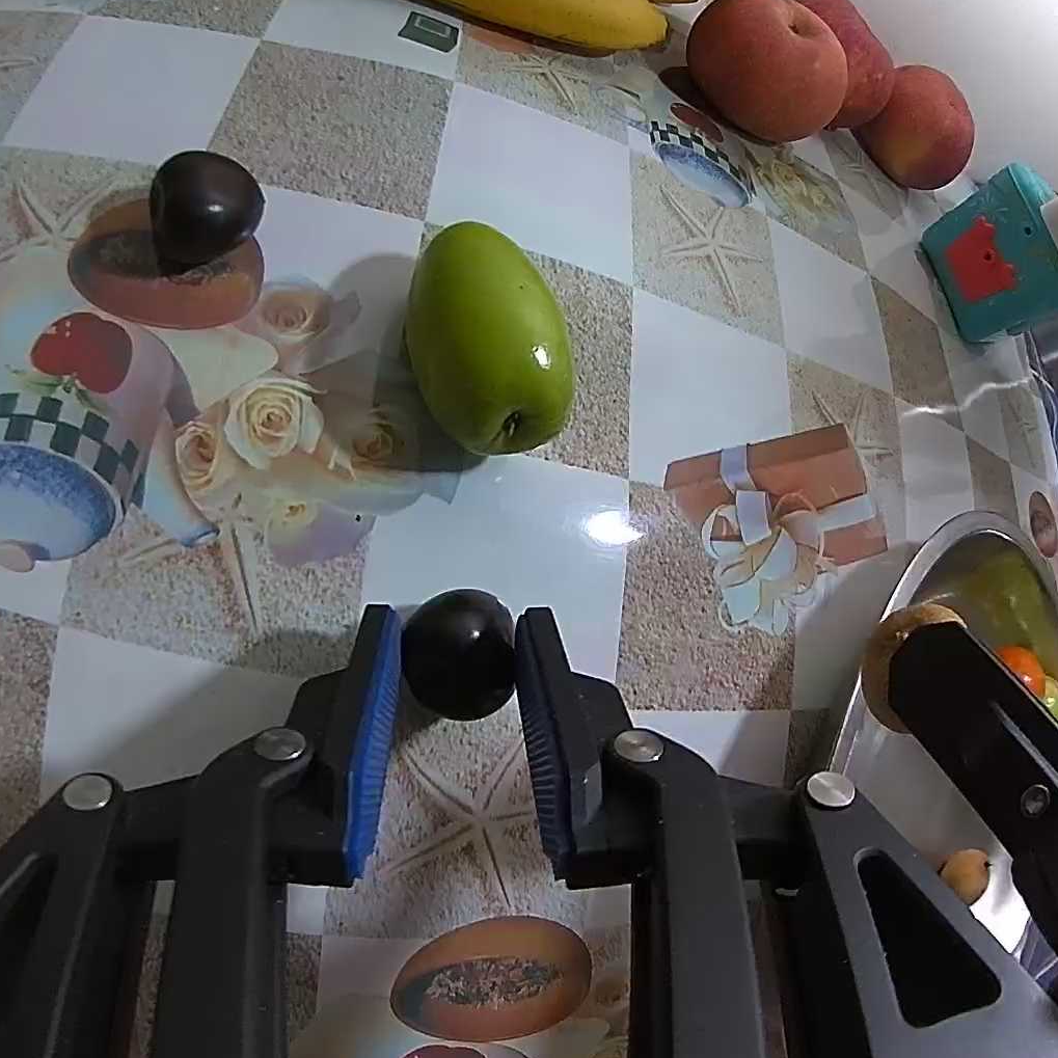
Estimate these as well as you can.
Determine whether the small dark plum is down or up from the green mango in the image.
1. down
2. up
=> 1. down
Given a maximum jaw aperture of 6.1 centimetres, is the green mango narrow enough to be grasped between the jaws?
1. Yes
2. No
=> 1. Yes
